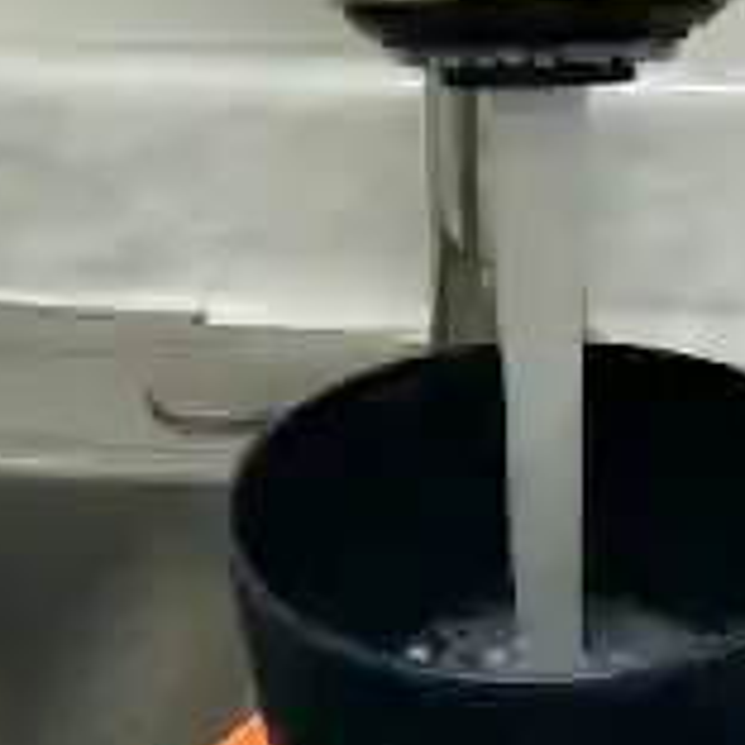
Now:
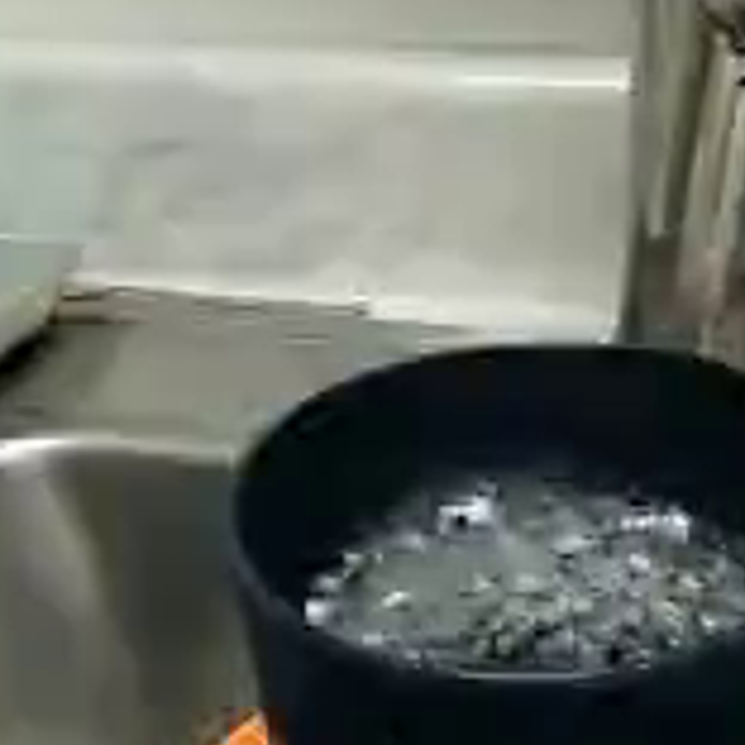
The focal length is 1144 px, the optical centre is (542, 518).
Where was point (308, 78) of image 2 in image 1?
[128, 84]
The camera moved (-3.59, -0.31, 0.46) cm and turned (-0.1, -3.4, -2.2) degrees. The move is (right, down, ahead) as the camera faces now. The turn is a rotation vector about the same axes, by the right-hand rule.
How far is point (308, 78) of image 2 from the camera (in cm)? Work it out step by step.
Match in image 1: (128, 84)
Lens distortion: small
Without the rotation = (128, 84) rotated by (0.1, 3.4, 2.2) degrees = (220, 76)
Shift in x = 220 − 308 = -88 px
Pixels from centre = 220 − 542 = -322 px
Depth = (focal length × move right − pixels from centre × move ahead) / shift = (1144 × (-3.59) − (-322) × 0.46) / (-88) = (-4106.96 − (-148.12)) / (-88) = -3958.84 / (-88) = 45.0 cm
